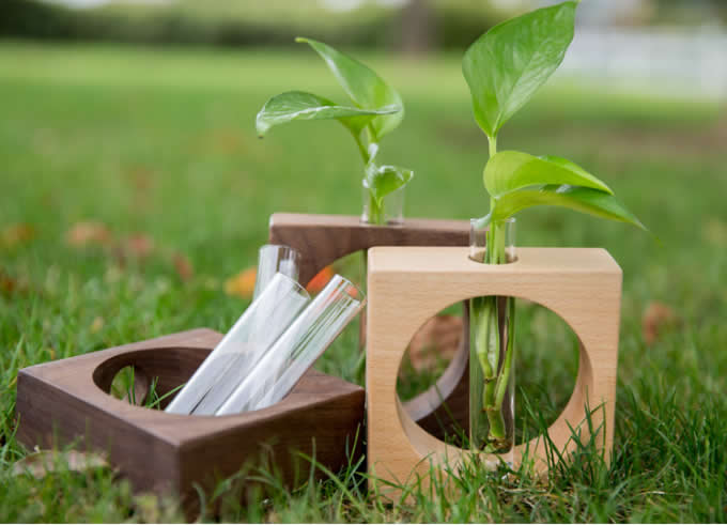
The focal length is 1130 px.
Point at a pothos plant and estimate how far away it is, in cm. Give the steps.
Position in the image: (354, 117)
Edges: (296, 40), (403, 185)
Apparent span = √((403 − 296)² + (185 − 40)²) = 180 px
Real span ≈ 7.9 cm
Depth = focal length × real span / apparent span = 1130 × 7.9 / 180 = 49.6 cm
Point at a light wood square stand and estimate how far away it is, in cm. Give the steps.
Position in the image: (466, 279)
Edges: (366, 375), (620, 300)
Apparent span = √((620 − 366)² + (375 − 300)²) = 265 px
Real span ≈ 10.6 cm
Depth = focal length × real span / apparent span = 1130 × 10.6 / 265 = 45.2 cm
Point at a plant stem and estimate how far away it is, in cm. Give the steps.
Position in the image: (494, 338)
Edges: (494, 137), (494, 449)
Apparent span = 449 − 137 = 312 px
Real span ≈ 12.8 cm
Depth = focal length × real span / apparent span = 1130 × 12.8 / 312 = 46.4 cm
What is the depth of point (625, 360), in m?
0.638
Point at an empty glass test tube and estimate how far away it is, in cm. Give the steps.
Position in the image: (297, 348)
Edges: (222, 415), (355, 287)
Apparent span = √((355 − 222)² + (415 − 287)²) = 185 px
Real span ≈ 7.5 cm
Depth = focal length × real span / apparent span = 1130 × 7.5 / 185 = 45.8 cm
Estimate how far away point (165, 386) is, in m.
0.502
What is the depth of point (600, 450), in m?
0.465
